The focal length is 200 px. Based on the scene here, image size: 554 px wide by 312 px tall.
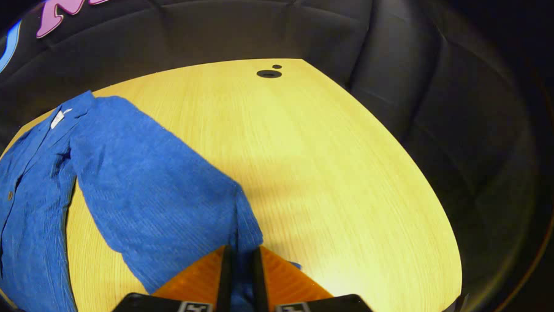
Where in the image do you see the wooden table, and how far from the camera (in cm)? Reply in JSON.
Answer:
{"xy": [330, 164], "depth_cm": 22.6}

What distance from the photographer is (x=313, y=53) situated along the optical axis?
0.507 m

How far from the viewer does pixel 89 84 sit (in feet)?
1.120

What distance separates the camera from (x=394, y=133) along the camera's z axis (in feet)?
1.715

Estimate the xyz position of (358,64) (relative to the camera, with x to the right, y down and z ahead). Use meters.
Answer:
(0.271, -0.322, 0.517)

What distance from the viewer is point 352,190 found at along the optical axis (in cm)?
20.2

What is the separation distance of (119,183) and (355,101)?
410 mm

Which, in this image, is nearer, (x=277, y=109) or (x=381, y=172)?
(x=381, y=172)

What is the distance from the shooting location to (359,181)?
0.694 ft

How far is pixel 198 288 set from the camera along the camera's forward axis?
0.238 ft

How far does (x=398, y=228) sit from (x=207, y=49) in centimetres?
56.1

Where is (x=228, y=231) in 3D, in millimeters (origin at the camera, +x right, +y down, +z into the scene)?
(-38, 70, 148)

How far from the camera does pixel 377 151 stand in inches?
9.97

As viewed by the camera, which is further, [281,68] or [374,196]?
[281,68]

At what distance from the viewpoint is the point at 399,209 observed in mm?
188

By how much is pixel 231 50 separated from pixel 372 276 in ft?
1.891

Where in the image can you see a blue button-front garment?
(23,195)

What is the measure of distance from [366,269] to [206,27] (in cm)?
57.6
